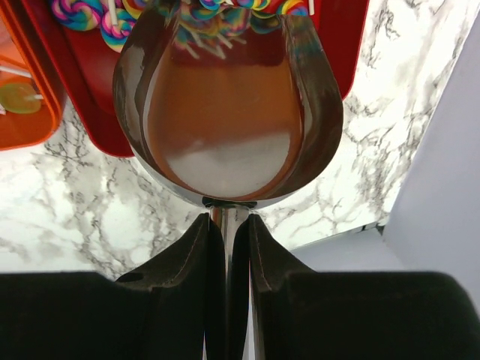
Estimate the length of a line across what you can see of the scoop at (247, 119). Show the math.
True size ~ 11.8 cm
Edge pixels: (153, 176), (331, 70)
Size in pixels = sqrt((331 - 153)**2 + (176 - 70)**2) = 207 px
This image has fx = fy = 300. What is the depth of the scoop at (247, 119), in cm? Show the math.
Distance = focal length * true size / size in pixels = 300 * 11.8 / 207 = 17.1 cm
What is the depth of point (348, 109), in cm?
30.4
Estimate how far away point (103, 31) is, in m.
0.172
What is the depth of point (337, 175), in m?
0.367
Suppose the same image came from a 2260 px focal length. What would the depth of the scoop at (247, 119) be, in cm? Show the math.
Distance = focal length * true size / size in pixels = 2260 * 11.8 / 207 = 128.8 cm
